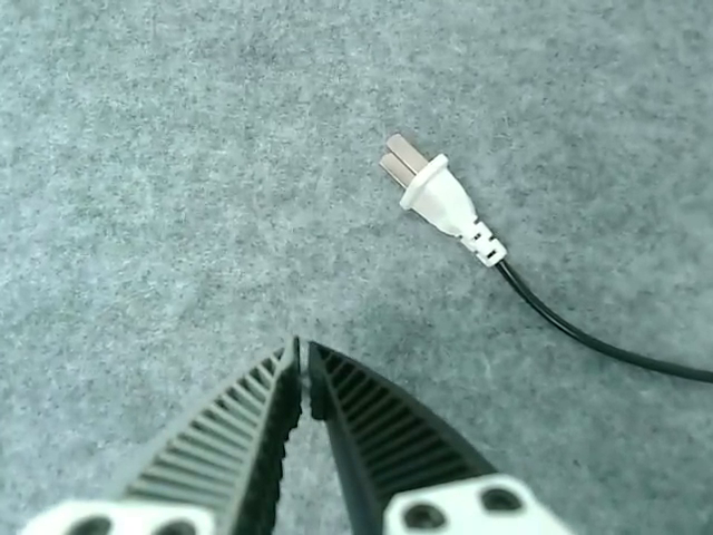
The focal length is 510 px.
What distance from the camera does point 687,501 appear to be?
0.140 metres

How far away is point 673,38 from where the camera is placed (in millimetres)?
176

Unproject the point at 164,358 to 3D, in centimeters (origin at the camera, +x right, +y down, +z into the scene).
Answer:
(-5.7, 3.0, 15.9)

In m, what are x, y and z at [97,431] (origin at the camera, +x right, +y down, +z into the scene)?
(-0.076, 0.052, 0.156)

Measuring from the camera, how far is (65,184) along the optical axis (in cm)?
17.7

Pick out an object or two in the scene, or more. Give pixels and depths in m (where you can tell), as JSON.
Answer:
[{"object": "plug", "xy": [440, 200], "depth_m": 0.150}, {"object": "black cord", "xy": [579, 336]}]

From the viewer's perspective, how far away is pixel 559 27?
18.0cm

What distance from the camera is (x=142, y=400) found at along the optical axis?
6.18 inches

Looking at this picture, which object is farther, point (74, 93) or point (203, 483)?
point (74, 93)

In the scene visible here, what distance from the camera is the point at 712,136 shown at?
16.6 centimetres

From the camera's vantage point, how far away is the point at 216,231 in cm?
16.9

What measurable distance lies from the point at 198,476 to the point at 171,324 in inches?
3.38

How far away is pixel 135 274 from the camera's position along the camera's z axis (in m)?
0.167

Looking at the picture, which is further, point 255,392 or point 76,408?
point 76,408

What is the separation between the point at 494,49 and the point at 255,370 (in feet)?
0.455

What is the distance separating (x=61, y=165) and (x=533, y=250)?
6.41 inches

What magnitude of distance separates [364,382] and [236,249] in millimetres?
77
